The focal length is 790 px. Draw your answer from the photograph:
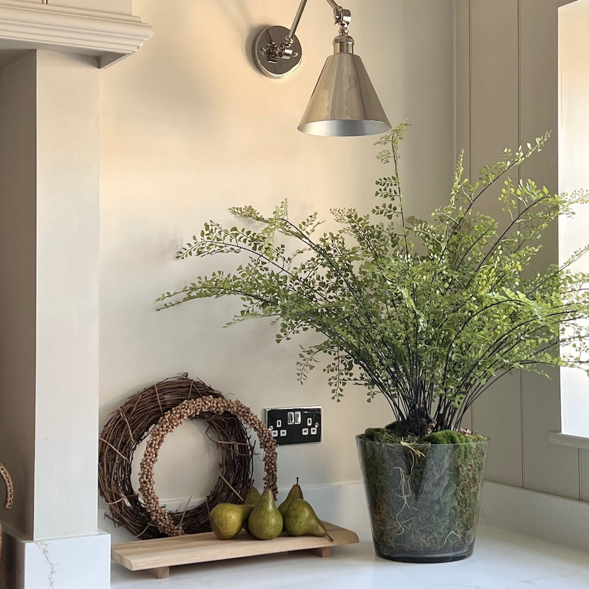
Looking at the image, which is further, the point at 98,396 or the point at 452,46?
the point at 452,46

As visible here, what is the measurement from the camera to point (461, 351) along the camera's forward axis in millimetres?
1457

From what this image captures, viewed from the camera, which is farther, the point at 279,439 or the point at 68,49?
the point at 279,439

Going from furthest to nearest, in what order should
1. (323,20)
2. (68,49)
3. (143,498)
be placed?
(323,20) → (143,498) → (68,49)

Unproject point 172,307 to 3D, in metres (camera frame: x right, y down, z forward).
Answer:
(-0.25, 0.03, 1.67)

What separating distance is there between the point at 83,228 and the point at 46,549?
501mm

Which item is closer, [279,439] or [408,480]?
[408,480]

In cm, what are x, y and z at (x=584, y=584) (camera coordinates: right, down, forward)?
(50, 50, 136)

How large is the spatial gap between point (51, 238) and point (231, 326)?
22.0 inches

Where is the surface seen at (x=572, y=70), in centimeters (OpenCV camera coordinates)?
(60, -48, 171)

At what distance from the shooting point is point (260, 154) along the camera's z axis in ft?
5.82

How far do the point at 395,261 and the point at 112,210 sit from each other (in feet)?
1.99

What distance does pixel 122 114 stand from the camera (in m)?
1.63

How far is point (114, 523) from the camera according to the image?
1564 mm

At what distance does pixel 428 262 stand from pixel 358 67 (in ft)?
1.39

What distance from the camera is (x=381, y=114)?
1571 millimetres

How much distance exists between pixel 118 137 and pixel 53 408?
63 cm

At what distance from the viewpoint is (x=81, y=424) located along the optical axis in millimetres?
1257

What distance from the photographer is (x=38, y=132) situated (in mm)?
1243

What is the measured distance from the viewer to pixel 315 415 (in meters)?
1.81

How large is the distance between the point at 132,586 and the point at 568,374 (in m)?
0.97

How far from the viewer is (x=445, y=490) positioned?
1.43 m

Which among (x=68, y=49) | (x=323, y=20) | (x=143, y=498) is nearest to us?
(x=68, y=49)
